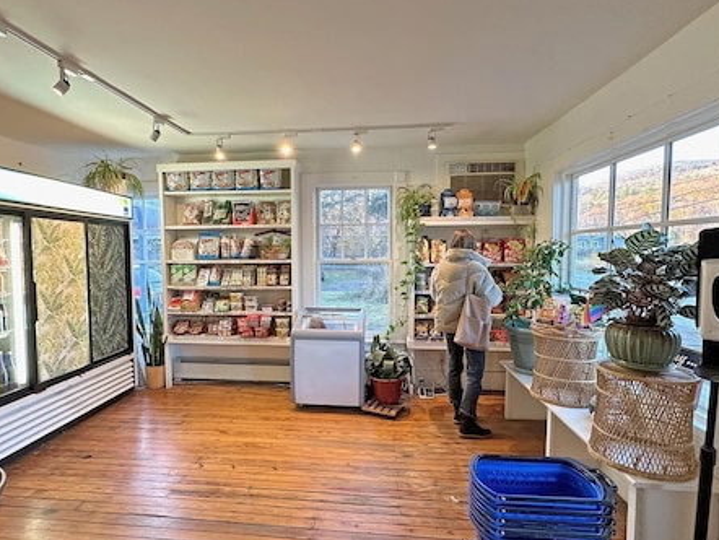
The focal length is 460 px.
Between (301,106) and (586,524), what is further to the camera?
(301,106)

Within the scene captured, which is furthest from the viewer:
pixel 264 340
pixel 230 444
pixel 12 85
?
pixel 264 340

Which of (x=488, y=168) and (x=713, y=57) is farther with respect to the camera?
(x=488, y=168)

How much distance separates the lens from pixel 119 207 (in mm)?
4164

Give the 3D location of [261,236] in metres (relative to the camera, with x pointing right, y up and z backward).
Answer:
(-1.03, 0.34, -4.70)

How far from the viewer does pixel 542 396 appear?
2837 millimetres

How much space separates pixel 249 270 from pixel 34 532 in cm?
290

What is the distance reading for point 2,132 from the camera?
3691mm

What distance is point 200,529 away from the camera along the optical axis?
7.49 ft

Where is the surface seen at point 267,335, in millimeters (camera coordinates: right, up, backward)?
(-936, -663, -4572)

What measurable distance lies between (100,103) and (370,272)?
2846 millimetres

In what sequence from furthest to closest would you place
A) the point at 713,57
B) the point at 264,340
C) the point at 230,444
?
the point at 264,340, the point at 230,444, the point at 713,57

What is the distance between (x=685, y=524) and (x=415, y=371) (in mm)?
2724

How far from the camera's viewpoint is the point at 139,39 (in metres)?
2.20

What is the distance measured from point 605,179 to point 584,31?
4.16 feet

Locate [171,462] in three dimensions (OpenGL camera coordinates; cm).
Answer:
(-126, -128, -297)

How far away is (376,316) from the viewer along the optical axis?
16.0 ft

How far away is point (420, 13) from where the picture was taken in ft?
6.76

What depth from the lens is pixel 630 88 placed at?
278cm

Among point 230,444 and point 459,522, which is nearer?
point 459,522

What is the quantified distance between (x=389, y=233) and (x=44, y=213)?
9.96 feet

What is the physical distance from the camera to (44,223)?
3284 millimetres

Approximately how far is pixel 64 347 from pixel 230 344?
1.49 meters
